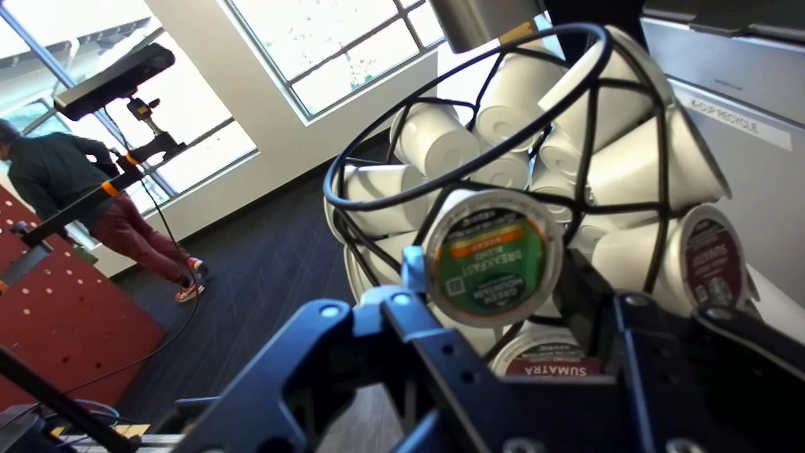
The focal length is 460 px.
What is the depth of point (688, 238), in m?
0.20
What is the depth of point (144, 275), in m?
4.94
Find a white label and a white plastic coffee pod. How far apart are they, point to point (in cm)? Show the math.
White label: at (736, 119), depth ≈ 28.6 cm
White plastic coffee pod: at (493, 261), depth ≈ 15.9 cm
Gap across the image ≈ 19.2 cm
Depth gap = 28.6 − 15.9 = 12.7 cm
Straight-line distance = √(gap across the image² + depth gap²) = √(19.2² + 12.7²) = 23.0 cm
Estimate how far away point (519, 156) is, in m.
0.26
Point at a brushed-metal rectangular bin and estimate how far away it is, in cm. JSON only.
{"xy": [766, 207], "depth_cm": 30.3}
